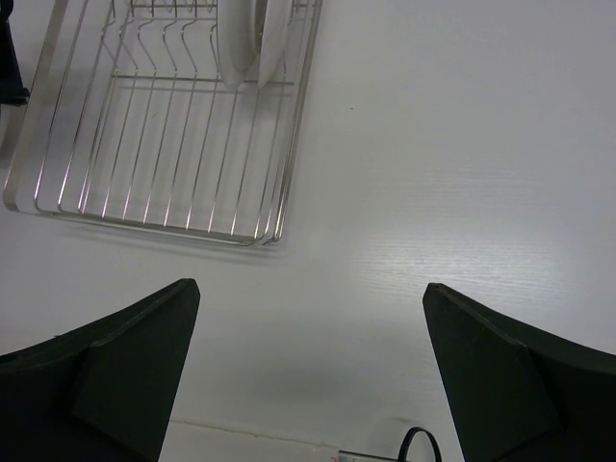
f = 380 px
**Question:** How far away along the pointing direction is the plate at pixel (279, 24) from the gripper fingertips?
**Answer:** I'd say 29.9 centimetres.

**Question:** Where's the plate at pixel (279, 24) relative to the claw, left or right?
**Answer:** Left!

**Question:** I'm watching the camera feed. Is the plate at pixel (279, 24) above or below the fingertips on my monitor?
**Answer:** The plate at pixel (279, 24) appears above the fingertips in the frame.

